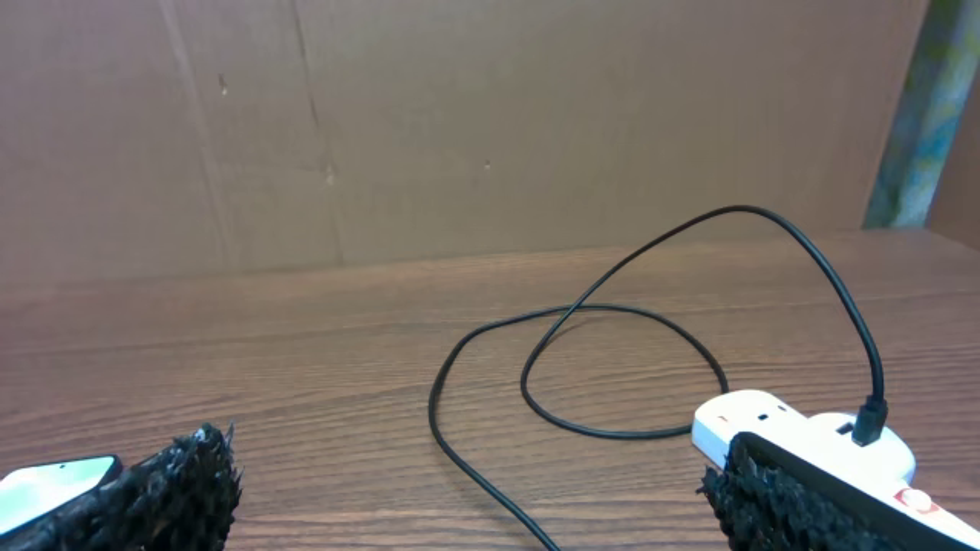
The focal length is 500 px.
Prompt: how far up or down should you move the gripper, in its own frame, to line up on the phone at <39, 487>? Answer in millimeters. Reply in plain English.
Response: The TCP, moving up or down in the gripper's frame to center on the phone at <39, 487>, needs to go 197 mm down.

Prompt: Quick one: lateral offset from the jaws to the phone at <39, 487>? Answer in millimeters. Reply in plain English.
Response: The lateral offset of the phone at <39, 487> from the gripper fingertips is 300 mm left.

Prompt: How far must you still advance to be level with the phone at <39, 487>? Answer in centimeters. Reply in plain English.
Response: The along-axis distance from the fingertips to the phone at <39, 487> works out to 16.7 cm.

